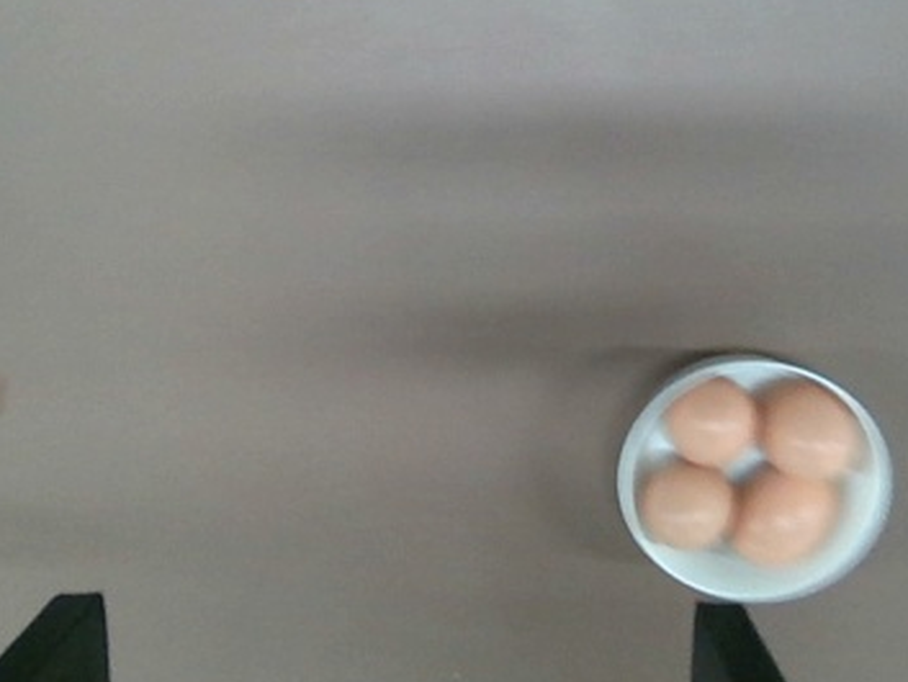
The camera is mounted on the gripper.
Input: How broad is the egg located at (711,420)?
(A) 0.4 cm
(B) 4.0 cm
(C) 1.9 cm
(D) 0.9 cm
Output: B
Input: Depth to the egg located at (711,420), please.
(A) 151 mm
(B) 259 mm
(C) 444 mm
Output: C
